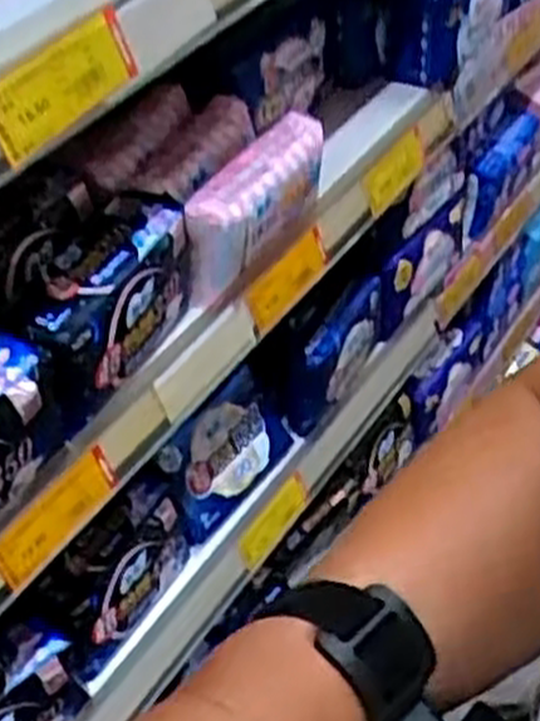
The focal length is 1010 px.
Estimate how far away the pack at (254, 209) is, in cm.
70.3
